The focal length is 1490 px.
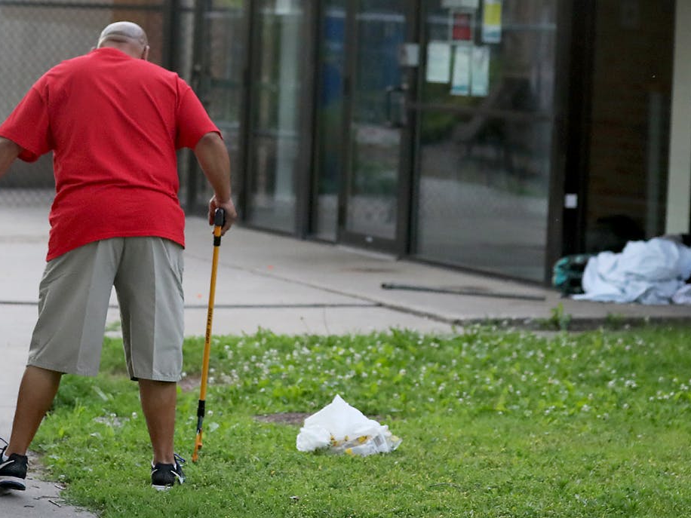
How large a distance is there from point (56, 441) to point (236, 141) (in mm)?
8555

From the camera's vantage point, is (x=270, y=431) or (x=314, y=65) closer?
(x=270, y=431)

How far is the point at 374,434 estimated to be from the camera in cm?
608

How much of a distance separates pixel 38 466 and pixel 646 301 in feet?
18.3

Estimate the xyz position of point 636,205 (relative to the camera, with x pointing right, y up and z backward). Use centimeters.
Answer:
(210, 39, -1091)

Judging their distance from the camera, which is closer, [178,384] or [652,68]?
[178,384]

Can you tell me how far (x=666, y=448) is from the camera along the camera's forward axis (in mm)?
6330

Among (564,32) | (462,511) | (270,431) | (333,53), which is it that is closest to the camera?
(462,511)

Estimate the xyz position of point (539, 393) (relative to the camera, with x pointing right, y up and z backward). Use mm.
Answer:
(955, -665, -7399)

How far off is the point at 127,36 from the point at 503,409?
2.66 m

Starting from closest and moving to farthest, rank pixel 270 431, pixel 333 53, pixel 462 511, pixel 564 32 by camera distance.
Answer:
pixel 462 511, pixel 270 431, pixel 564 32, pixel 333 53

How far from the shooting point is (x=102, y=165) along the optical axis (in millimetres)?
5267

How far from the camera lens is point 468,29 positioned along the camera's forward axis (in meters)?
11.6

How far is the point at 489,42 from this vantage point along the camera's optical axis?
37.2 ft

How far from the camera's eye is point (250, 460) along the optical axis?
5.83m

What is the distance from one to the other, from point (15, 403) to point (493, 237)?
5.40 meters

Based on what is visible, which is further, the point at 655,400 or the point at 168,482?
the point at 655,400

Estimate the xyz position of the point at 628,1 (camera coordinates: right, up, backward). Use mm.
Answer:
(2018, 1845, -10776)

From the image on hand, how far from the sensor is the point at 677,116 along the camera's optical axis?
35.5 ft

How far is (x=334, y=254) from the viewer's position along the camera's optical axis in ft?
41.6

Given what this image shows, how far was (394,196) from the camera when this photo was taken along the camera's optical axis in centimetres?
1246

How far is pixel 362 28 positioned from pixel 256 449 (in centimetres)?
734

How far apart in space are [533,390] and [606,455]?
1364mm
